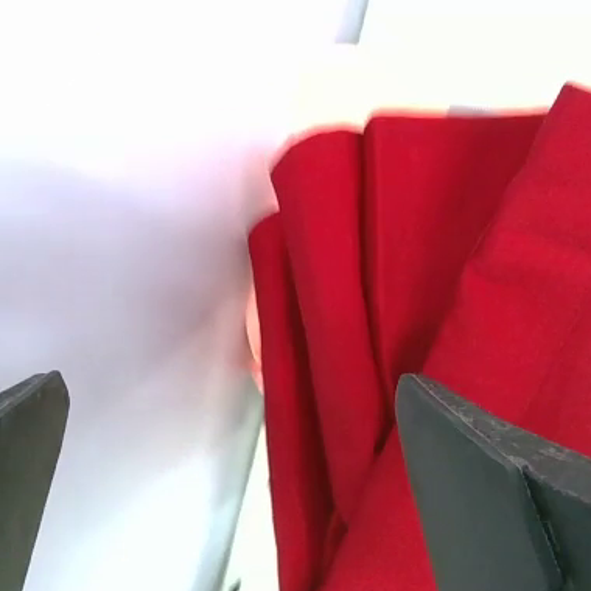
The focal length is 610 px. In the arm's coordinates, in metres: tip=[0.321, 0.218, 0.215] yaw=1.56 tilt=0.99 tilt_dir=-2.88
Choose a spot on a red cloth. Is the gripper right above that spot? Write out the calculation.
Red cloth: pixel (548, 263)
Spot straight below the gripper: (381, 363)
Offset right in the picture ~ 0.079 m
Offset up in the picture ~ 0.038 m
Picture right, in the arm's axes = (cos(yaw), sin(yaw)) = (cos(1.56), sin(1.56)) = (0.011, 1.000)
Picture up, in the arm's axes = (-sin(yaw), cos(yaw)) = (-1.000, 0.011)
Move = offset right * picture right + offset up * picture up = 0.079 * (0.011, 1.000) + 0.038 * (-1.000, 0.011) = (-0.037, 0.079) m
Target = tip + move = (0.321, 0.218) + (-0.037, 0.079) = (0.284, 0.297) m
Length of the move = sqrt((-0.037)**2 + 0.079**2) = 0.087 m
Lined up (within 0.02 m)? 0.087 >= 0.02, so no
